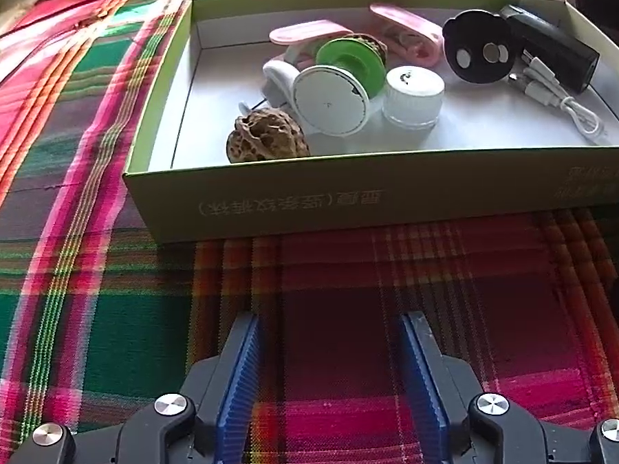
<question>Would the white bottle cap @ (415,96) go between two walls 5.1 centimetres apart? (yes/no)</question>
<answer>yes</answer>
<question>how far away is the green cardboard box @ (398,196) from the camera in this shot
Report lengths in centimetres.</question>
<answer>13.8 centimetres</answer>
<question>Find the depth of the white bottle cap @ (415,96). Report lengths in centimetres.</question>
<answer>17.3 centimetres</answer>
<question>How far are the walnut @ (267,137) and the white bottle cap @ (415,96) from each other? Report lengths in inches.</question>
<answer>2.7 inches</answer>
